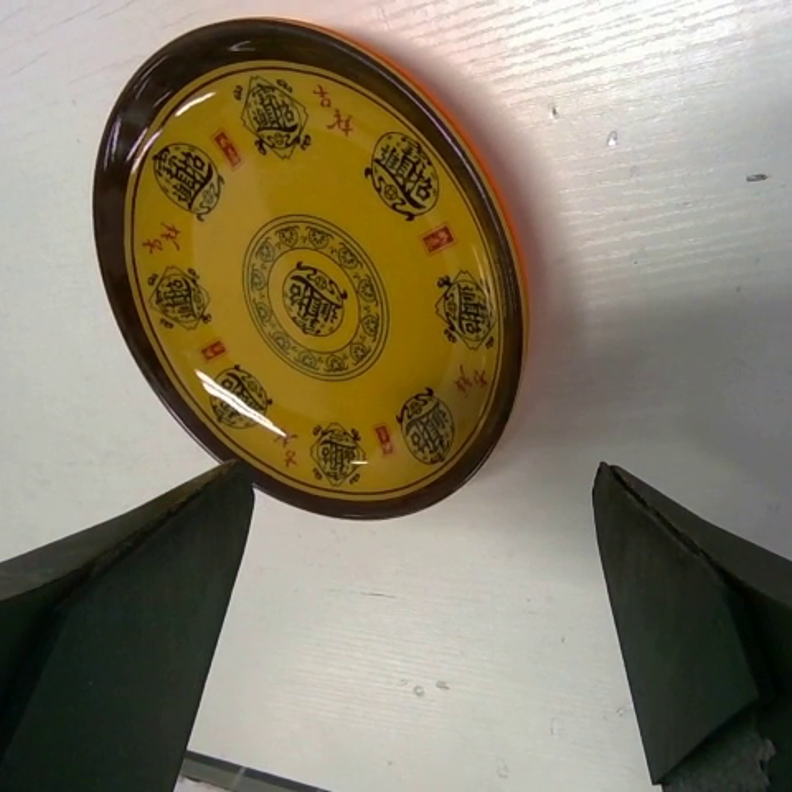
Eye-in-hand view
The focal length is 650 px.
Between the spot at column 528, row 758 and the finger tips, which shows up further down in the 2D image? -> the spot at column 528, row 758
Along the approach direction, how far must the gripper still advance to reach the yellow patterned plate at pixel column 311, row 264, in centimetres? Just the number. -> 7.9
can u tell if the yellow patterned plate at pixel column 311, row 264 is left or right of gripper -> left
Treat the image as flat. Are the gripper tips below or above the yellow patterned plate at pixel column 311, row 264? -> below
